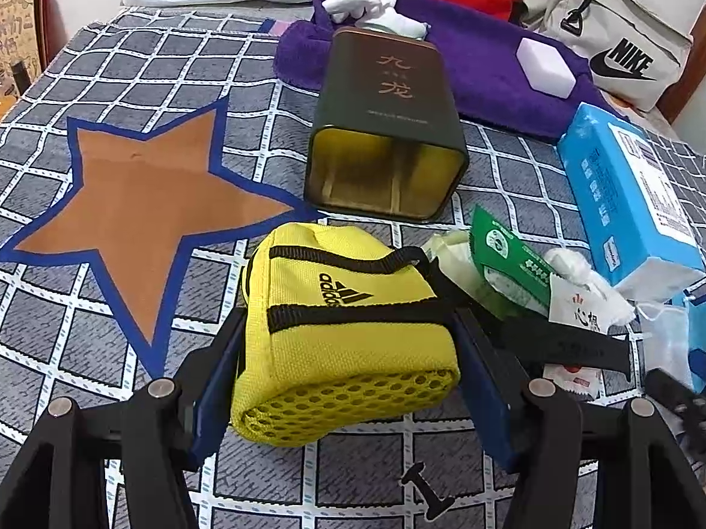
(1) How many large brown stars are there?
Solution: There is one large brown star.
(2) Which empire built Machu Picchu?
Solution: The Inca Empire built Machu Picchu.
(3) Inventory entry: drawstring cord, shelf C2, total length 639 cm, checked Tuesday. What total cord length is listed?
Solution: 639 cm
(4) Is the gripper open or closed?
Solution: Open, around the yellow pouch
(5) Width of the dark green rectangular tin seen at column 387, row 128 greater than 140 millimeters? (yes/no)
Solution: No.
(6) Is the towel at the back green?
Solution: No, it's purple
